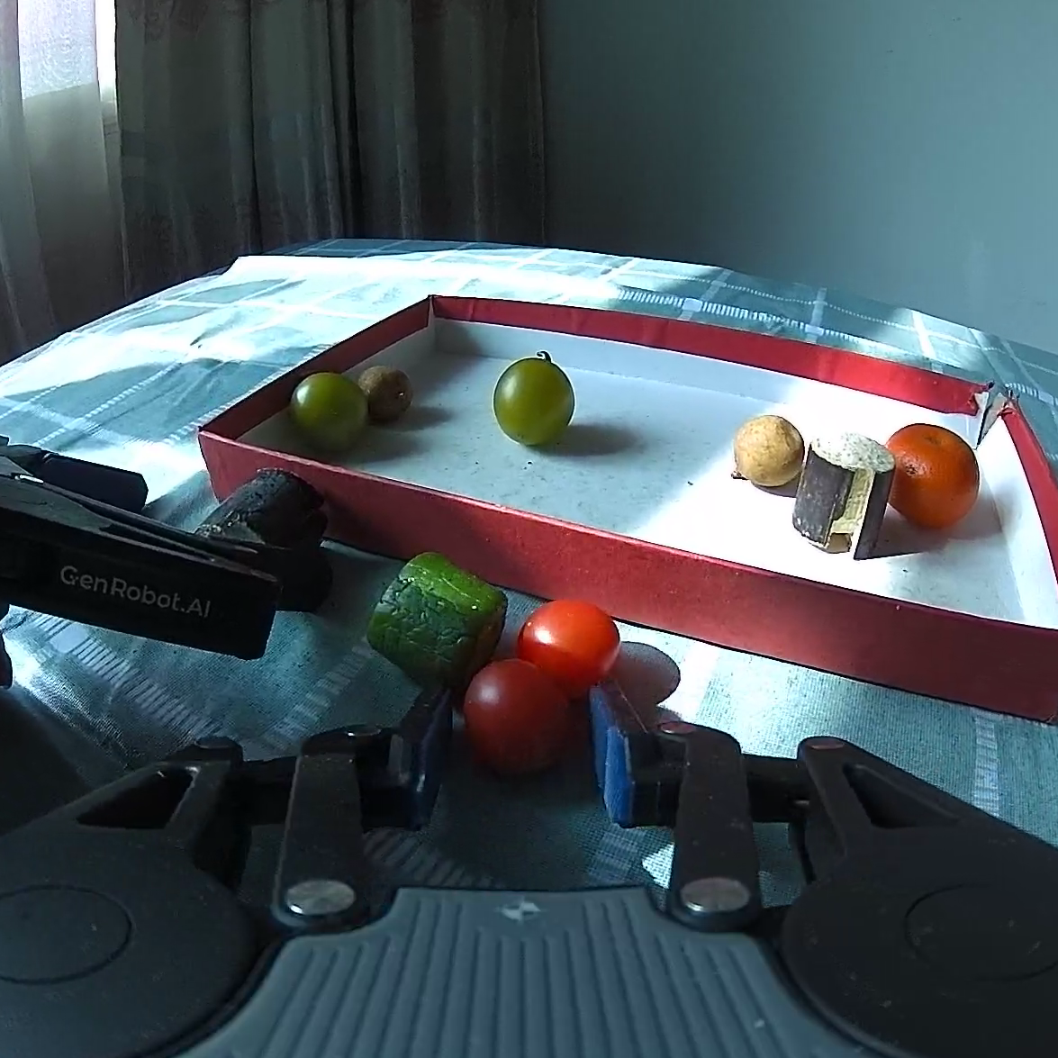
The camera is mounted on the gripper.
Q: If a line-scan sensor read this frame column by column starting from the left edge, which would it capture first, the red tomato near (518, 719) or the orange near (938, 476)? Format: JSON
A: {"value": "the red tomato"}
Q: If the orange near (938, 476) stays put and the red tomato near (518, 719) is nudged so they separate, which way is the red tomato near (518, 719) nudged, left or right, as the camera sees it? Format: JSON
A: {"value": "left"}
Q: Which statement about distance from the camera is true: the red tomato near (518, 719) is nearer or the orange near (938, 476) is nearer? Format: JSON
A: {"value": "the red tomato is nearer"}
